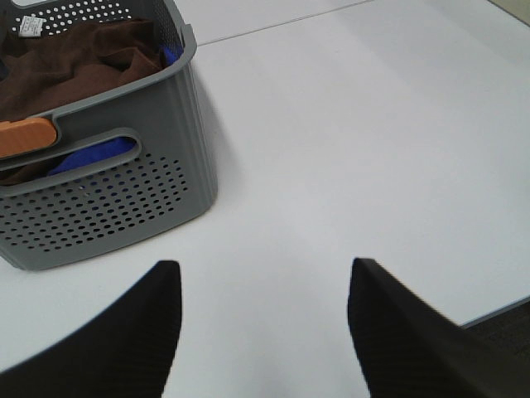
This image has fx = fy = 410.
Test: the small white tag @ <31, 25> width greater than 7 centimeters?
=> No.
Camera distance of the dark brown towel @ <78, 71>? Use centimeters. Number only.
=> 48.8
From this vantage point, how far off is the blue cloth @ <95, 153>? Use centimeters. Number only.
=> 34.1
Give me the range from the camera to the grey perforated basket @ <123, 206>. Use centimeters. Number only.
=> 38.8
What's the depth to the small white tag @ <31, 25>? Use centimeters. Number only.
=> 55.5
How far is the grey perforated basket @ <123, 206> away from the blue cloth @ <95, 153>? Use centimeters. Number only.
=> 6.7
